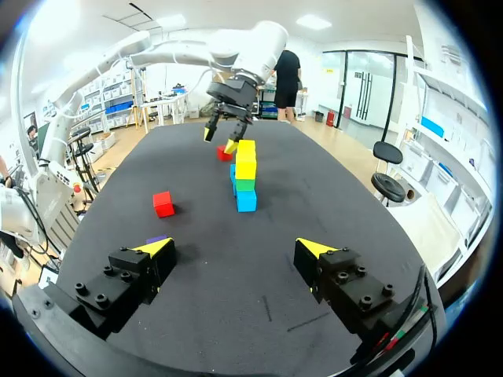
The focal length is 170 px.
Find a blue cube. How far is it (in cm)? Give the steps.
Pixel: (247, 198)
Edge pixels: (236, 201), (256, 201)
Apparent size = 256 - 236 = 20 px
Actual size ≈ 3.2 cm
Depth = focal length * actual size / apparent size = 170 * 3.2 / 20 = 27.2 cm
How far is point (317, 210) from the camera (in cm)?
28.8
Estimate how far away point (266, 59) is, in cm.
31.5
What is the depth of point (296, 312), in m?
0.142
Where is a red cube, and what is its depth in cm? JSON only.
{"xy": [163, 204], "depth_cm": 24.6}
